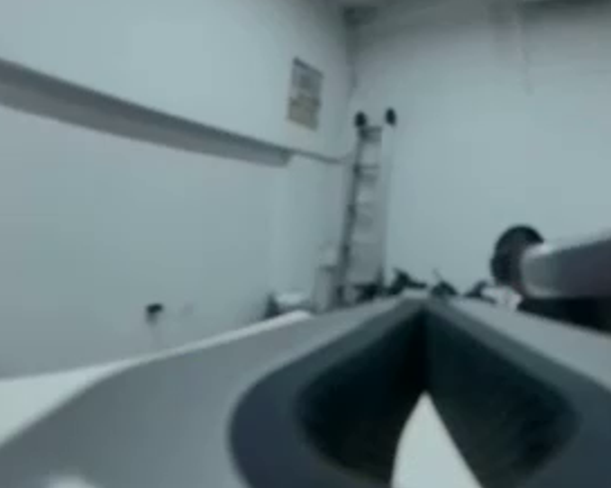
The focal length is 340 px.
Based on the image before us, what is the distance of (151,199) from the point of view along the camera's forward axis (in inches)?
78.61

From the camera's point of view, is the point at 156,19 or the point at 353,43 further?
the point at 353,43

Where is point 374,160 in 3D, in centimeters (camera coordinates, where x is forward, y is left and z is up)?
(319.2, -64.1, 78.8)

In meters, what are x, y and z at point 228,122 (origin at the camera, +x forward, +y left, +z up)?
(2.224, 0.542, 0.768)

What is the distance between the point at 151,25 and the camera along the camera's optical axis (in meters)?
1.644

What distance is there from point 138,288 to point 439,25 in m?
3.298

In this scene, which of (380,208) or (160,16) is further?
(380,208)

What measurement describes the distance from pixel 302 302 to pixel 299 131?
54.23 inches

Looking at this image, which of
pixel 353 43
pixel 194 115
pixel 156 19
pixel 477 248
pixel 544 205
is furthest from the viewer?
pixel 353 43

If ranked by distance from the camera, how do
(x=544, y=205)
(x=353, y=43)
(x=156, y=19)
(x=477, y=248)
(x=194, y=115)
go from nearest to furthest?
(x=156, y=19) → (x=194, y=115) → (x=544, y=205) → (x=477, y=248) → (x=353, y=43)

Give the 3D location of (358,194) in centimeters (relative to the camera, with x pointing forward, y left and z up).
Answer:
(331.5, -50.2, 47.1)

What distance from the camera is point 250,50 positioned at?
87.47 inches

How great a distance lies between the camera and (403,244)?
3170mm

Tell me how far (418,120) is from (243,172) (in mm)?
1685

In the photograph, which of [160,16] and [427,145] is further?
[427,145]

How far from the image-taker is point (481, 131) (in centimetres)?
259.1

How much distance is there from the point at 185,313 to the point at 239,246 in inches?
23.24

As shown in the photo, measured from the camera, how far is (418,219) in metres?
3.049

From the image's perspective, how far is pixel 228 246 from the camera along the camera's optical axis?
98.26 inches

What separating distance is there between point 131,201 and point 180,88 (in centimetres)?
68.4

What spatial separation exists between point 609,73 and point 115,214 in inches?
146.63

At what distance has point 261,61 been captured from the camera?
7.643ft

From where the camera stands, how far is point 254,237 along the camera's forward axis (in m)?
2.696
